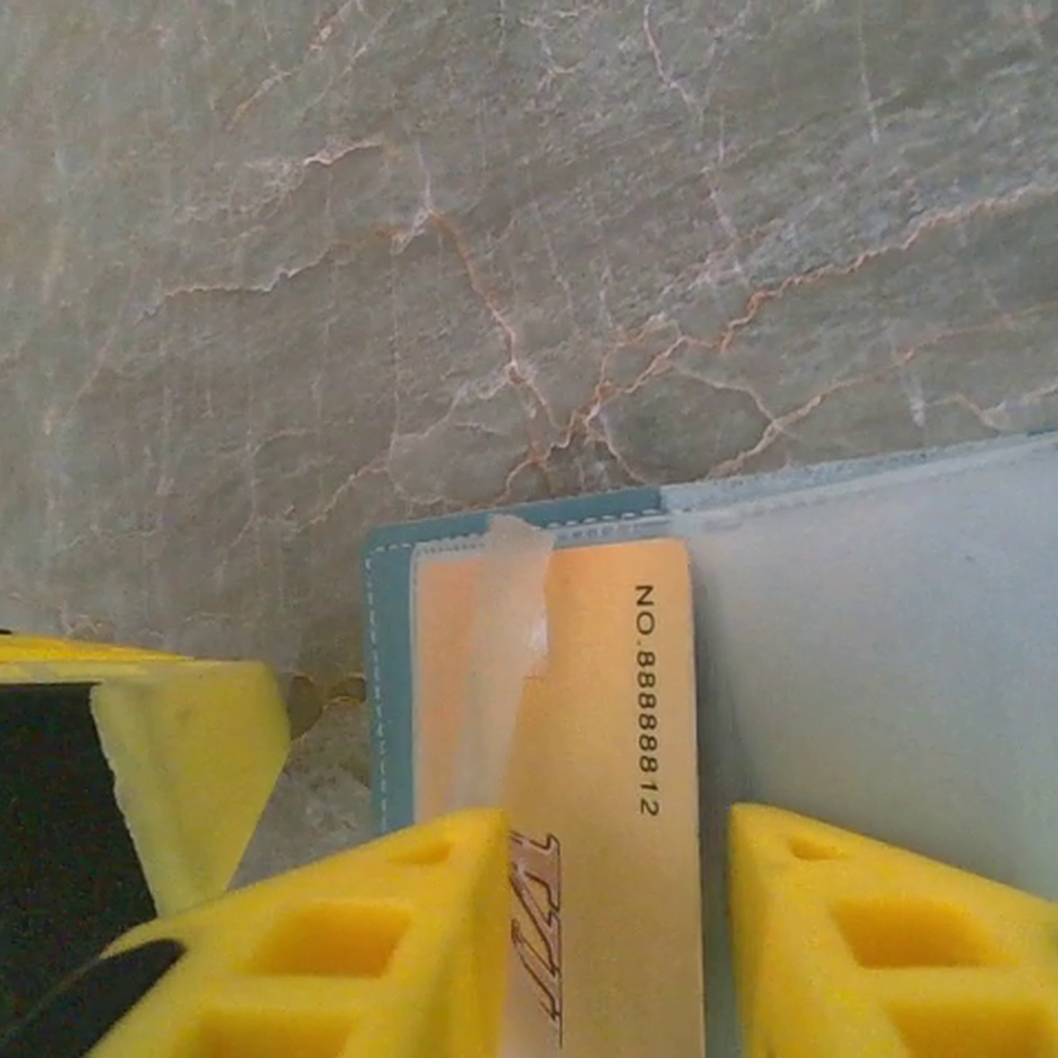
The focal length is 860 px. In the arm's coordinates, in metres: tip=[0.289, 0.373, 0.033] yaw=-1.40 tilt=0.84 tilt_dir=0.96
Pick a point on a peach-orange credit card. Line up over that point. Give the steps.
Peach-orange credit card: at (609, 664)
Going straight down, the gripper lands at: (635, 840)
Offset right in the image ≈ -0.004 m
Offset up in the image ≈ 0.020 m
Image right, in the arm's axes = (cos(yaw), sin(yaw)) = (cos(-1.40), sin(-1.40)) = (0.170, -0.985)
Image up, in the arm's axes = (-sin(yaw), cos(yaw)) = (0.985, 0.170)
Move = offset right * image right + offset up * image up = -0.004 * (0.170, -0.985) + 0.020 * (0.985, 0.170) = (0.019, 0.007) m
Target = tip + move = (0.289, 0.373) + (0.019, 0.007) = (0.308, 0.380) m
Length of the move = sqrt(0.019^2 + 0.007^2) = 0.02025 m
Already lined up (within 0.02 m)? 0.02025 >= 0.02, so no
